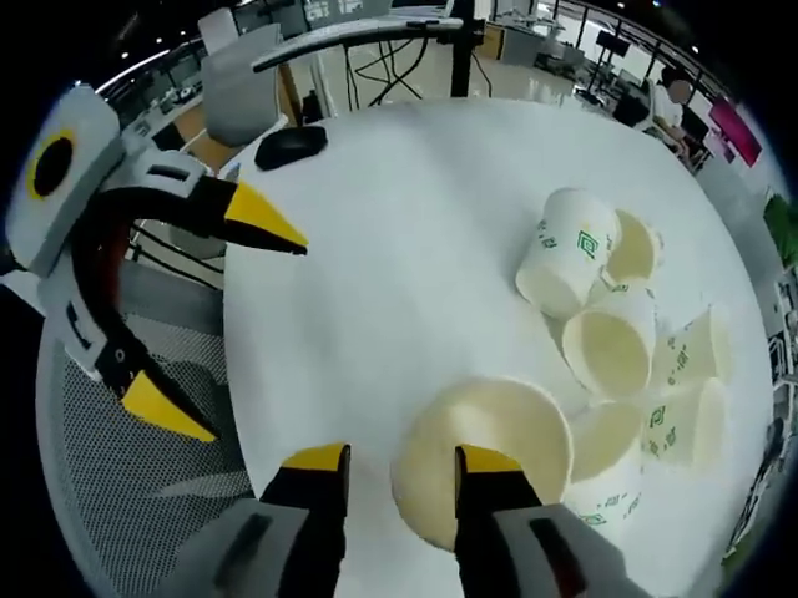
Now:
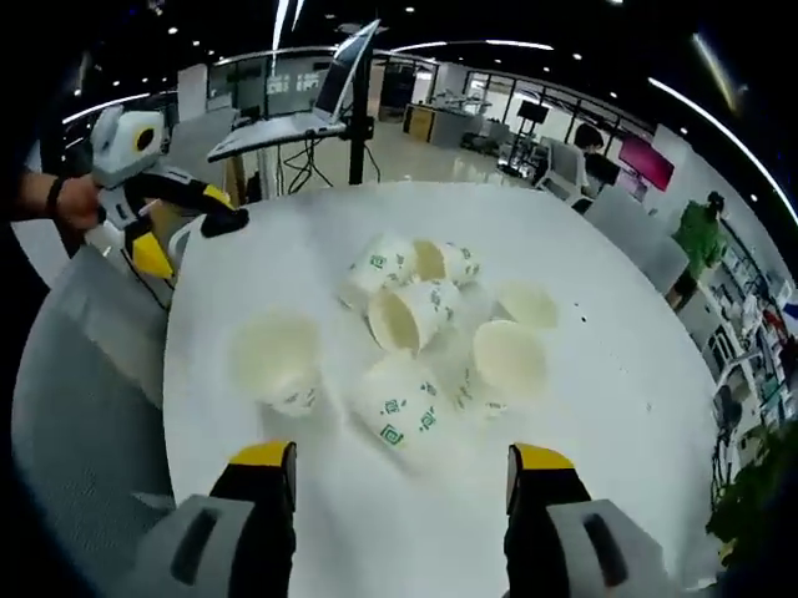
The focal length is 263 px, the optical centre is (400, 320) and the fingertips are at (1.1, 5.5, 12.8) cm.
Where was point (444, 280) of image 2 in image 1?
[651, 286]
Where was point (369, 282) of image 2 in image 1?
[576, 276]
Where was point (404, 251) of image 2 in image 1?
[611, 229]
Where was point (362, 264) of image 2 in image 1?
[565, 244]
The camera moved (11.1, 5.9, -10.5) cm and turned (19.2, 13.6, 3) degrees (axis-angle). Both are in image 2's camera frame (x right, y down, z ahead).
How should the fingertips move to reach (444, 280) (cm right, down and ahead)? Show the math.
Same point in image 1: (651, 286)
Lens distortion: too large to triangulate
Depth by eye ≈ 28.7 cm
Right of the camera = (x − centre x) × depth / focal length = (444 − 400) × 28.7 / 263 = 4.8 cm
Down from the camera = (y − centre y) × depth / focal length = (280 − 320) × 28.7 / 263 = -4.4 cm
From the fingertips = (right, down, depth) − fingertips = (4.8, -4.4, 28.7) − (1.1, 5.5, 12.8) = (3.7, -9.9, 15.9) cm
Between the fingers? no
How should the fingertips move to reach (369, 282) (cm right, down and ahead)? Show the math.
Same point in image 1: (576, 276)
Lens distortion: too large to triangulate
Depth by eye ≈ 26.9 cm
Right of the camera = (x − centre x) × depth / focal length = (369 − 400) × 26.9 / 263 = -3.2 cm
Down from the camera = (y − centre y) × depth / focal length = (282 − 320) × 26.9 / 263 = -3.9 cm
From the fingertips = (right, down, depth) − fingertips = (-3.2, -3.9, 26.9) − (1.1, 5.5, 12.8) = (-4.3, -9.4, 14.1) cm
Between the fingers? no
